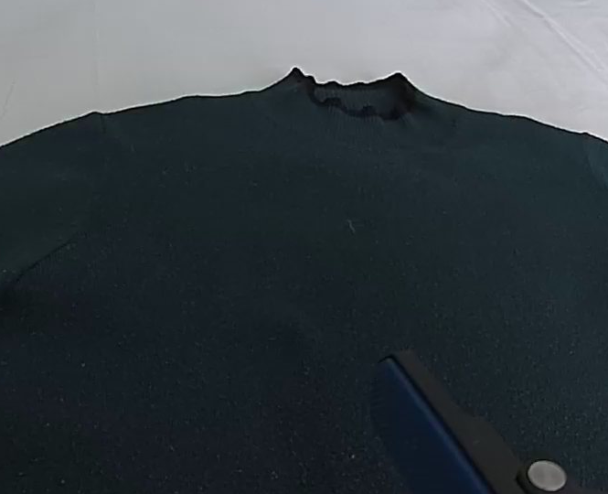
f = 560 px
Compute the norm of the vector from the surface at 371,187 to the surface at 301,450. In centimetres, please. 18.1
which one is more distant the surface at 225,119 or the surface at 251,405 surface at 225,119
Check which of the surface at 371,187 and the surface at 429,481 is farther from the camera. surface at 371,187
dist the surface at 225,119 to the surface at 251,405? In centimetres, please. 21.6
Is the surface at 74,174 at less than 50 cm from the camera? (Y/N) Y
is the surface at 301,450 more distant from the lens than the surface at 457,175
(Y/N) N
